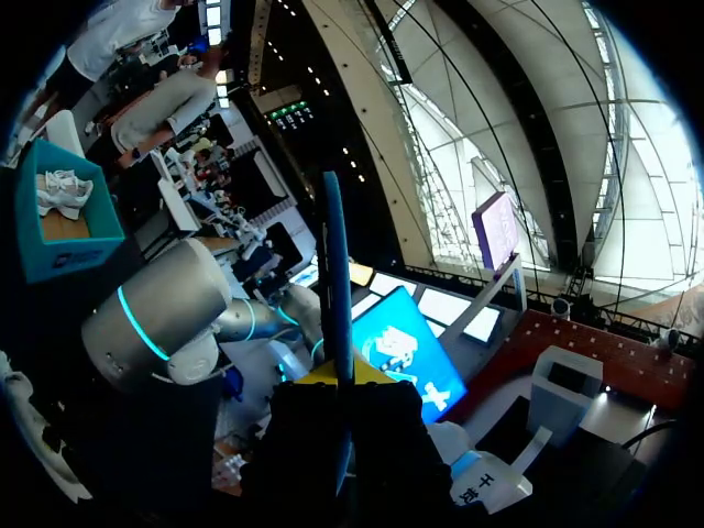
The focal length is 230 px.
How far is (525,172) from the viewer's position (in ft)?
11.733

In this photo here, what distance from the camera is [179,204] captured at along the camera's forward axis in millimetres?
1710

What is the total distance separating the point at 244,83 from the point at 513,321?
9.489m

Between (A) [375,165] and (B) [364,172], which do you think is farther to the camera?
(B) [364,172]

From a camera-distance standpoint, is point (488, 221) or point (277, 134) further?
point (277, 134)

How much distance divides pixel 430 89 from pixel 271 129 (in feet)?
16.453

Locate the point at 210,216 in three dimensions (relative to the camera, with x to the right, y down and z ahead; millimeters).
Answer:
(-2526, -968, 3610)

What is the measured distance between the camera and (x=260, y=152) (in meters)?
6.511

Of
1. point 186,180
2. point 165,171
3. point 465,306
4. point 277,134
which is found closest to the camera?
point 165,171

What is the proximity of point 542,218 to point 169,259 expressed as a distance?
570.3 centimetres

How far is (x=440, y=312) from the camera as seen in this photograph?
329.1 centimetres

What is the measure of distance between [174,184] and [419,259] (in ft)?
21.200

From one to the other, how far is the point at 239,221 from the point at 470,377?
3.806 m

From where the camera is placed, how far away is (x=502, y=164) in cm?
396.1

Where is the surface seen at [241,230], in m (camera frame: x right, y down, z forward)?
(-1.646, -0.593, 3.236)

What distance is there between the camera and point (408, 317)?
4.675ft

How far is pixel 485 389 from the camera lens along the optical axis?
1791 mm

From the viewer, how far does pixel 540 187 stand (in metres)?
3.402

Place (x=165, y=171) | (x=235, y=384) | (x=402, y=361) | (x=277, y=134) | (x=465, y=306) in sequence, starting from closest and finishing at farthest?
1. (x=402, y=361)
2. (x=165, y=171)
3. (x=235, y=384)
4. (x=465, y=306)
5. (x=277, y=134)

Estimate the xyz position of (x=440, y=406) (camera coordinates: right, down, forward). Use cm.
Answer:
(66.5, 100.4, 140.1)

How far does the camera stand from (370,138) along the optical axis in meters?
5.729

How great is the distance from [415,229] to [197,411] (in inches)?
268.66

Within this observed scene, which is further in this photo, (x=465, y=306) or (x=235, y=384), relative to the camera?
(x=465, y=306)
